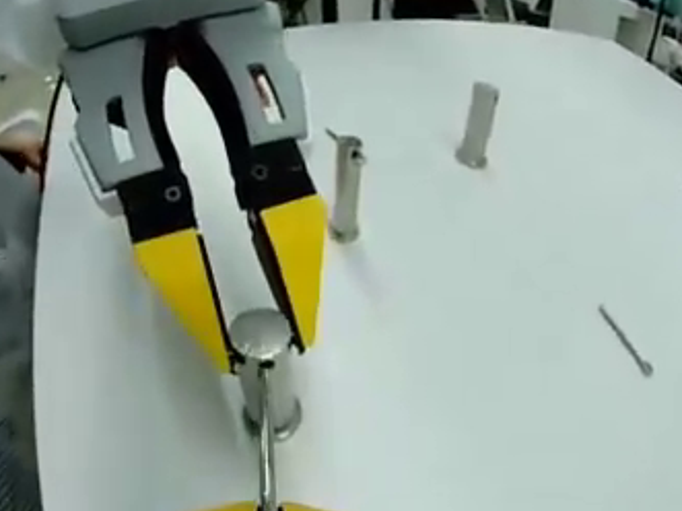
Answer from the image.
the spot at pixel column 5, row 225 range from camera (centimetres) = 25.1
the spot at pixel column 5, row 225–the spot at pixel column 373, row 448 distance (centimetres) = 29.3
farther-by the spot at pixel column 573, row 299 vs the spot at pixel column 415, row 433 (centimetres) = 6.3
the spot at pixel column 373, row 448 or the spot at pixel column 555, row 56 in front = spot at pixel column 373, row 448
